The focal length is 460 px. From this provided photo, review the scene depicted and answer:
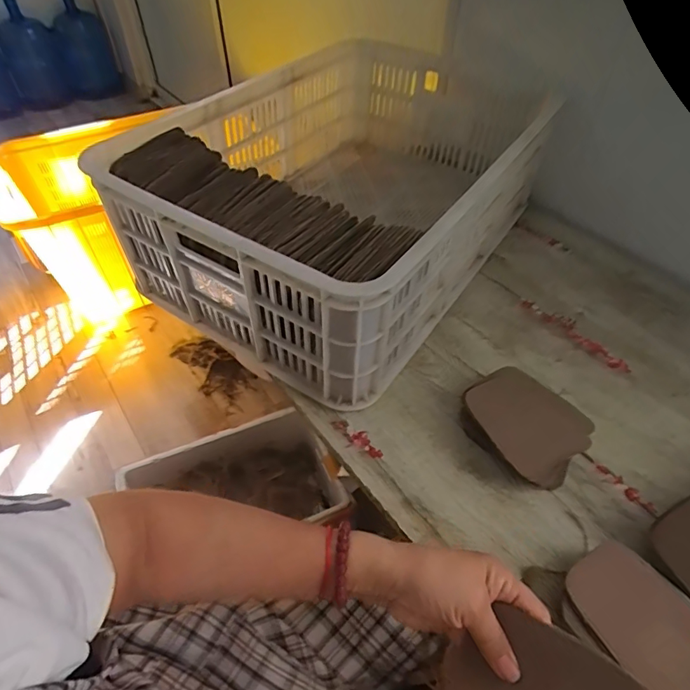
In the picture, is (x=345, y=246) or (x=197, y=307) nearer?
(x=345, y=246)

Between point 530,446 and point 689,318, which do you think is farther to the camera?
point 689,318

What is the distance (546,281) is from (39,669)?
2.433 feet

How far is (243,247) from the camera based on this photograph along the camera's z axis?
1.439 ft

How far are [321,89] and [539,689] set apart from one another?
3.134 ft

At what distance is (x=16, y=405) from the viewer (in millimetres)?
1360

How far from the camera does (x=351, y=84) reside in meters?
0.943

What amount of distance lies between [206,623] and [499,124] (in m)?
0.904

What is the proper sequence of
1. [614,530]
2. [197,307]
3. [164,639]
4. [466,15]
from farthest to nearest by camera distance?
[466,15]
[197,307]
[614,530]
[164,639]

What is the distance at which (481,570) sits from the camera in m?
0.337

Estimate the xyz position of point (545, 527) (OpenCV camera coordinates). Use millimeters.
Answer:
(201, 183, 463)

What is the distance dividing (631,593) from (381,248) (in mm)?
372

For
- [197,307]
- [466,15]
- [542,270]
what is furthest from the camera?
[466,15]

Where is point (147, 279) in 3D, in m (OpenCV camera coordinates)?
(-0.297, -0.098, 0.692)

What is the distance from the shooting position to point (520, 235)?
83.1 centimetres

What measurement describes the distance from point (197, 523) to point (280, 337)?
0.245 meters

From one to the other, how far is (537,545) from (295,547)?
0.827 ft

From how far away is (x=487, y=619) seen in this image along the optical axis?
1.055 feet

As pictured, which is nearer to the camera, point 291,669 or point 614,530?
point 291,669

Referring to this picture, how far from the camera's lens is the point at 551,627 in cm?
31.7

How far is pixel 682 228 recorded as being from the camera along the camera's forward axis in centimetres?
76.0

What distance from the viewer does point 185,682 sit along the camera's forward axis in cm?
33.8

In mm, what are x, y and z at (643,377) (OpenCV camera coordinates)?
(389, 43, 600)
